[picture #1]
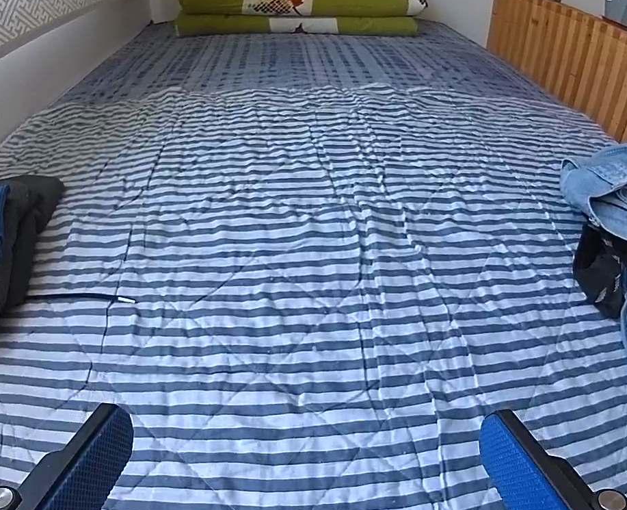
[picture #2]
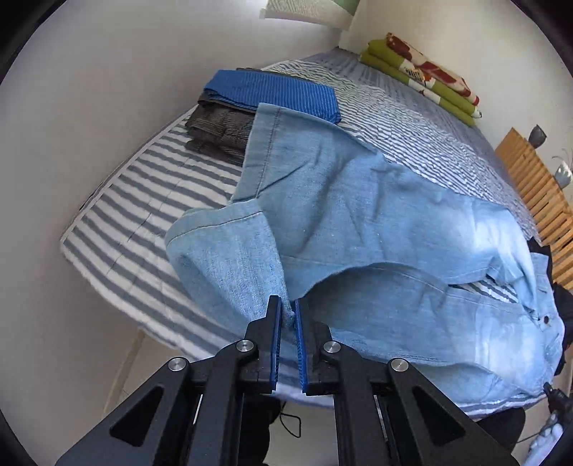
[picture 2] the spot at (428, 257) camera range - 292 mm
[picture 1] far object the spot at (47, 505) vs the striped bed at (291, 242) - The striped bed at (291, 242)
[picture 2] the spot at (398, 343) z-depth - 218 mm
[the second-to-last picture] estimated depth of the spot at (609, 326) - 431 mm
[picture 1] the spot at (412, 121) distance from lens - 831 mm
